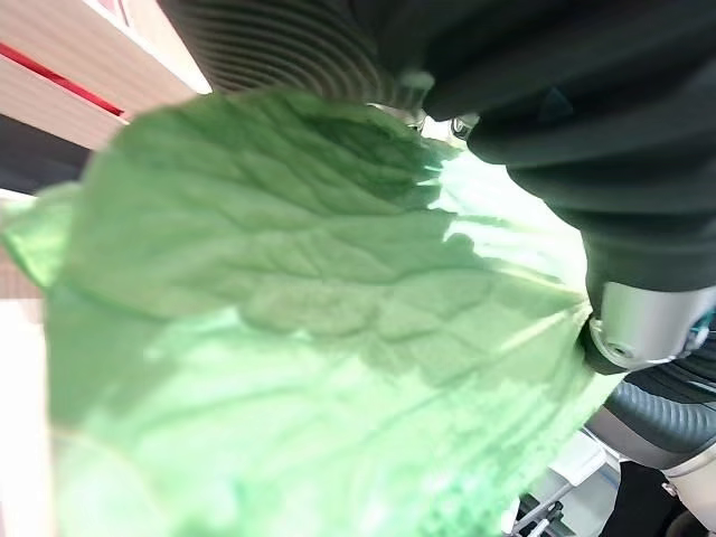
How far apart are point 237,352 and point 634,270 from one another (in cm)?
8.3

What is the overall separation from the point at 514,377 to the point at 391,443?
4.3cm

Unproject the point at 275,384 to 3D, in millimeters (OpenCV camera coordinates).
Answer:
(-21, 21, 79)

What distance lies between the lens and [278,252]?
0.257 ft

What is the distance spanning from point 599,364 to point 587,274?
4.0 centimetres

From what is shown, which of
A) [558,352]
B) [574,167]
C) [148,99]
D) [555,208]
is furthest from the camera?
[148,99]

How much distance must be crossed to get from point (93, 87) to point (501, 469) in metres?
0.408

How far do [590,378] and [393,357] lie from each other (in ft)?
0.250

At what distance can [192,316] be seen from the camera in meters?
0.070

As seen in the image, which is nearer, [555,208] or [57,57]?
[555,208]

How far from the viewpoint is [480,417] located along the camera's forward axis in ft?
0.325

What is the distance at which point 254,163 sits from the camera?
0.255ft

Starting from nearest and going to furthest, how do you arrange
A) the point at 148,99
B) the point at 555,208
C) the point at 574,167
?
the point at 574,167 < the point at 555,208 < the point at 148,99

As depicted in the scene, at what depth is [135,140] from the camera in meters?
0.067

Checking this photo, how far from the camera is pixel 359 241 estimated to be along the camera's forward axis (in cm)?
8.8

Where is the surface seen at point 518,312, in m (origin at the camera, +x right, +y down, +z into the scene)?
(0.049, 0.007, 0.114)

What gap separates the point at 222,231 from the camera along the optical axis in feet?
0.244

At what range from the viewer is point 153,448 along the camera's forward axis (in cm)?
6.4

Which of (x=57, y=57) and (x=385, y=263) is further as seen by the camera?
(x=57, y=57)

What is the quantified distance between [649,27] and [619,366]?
110 mm

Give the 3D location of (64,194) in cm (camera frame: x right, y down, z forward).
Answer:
(-9.1, -2.9, 10.5)

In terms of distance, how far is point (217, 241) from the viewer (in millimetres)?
74
